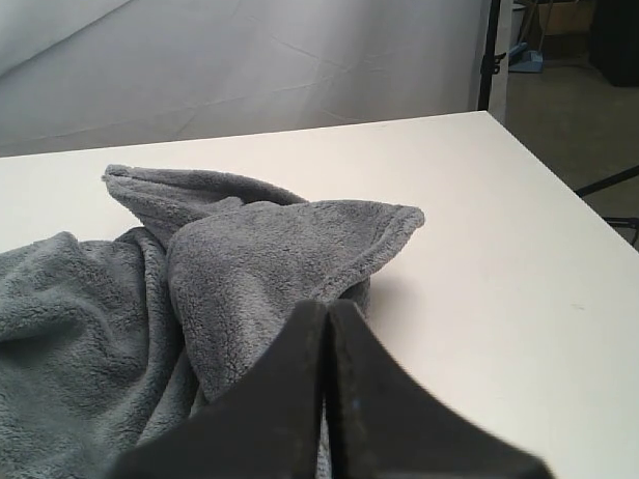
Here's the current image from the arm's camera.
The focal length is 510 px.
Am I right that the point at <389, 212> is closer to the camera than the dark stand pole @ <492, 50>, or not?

yes

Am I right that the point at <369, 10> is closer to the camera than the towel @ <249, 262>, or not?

no

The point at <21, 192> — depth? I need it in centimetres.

57 centimetres

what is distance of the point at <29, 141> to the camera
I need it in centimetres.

106 centimetres

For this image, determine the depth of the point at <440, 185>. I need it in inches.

21 inches

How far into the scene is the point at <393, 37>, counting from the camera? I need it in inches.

41 inches

